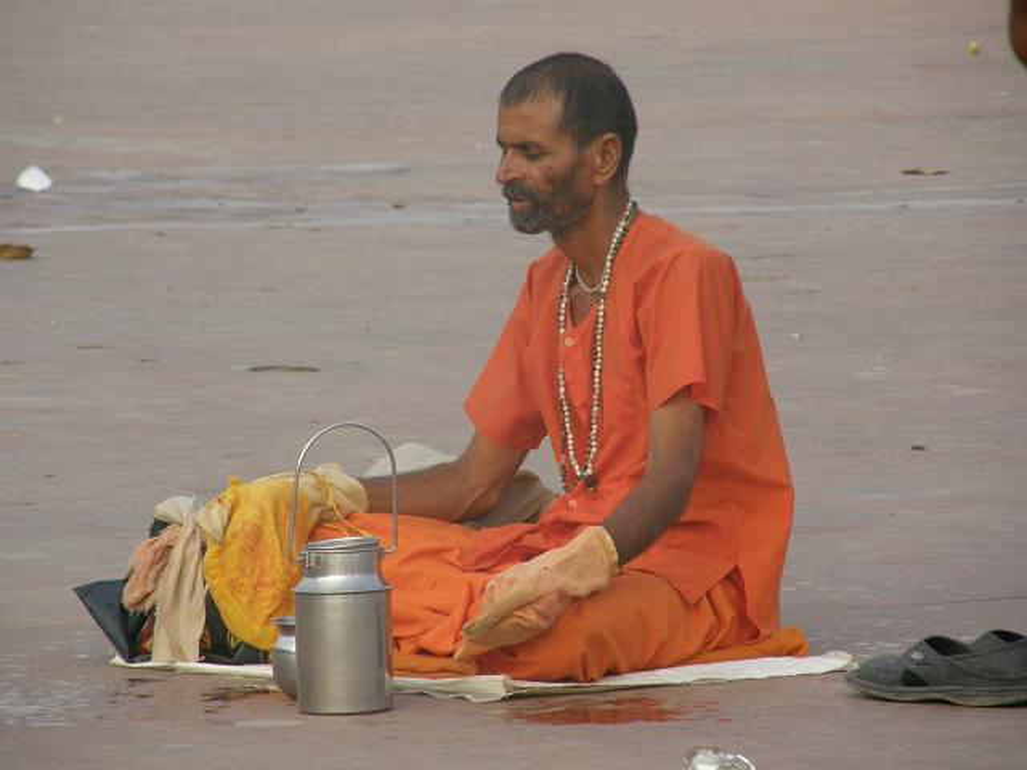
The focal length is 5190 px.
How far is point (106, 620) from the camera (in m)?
11.500
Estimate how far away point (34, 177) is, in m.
32.719
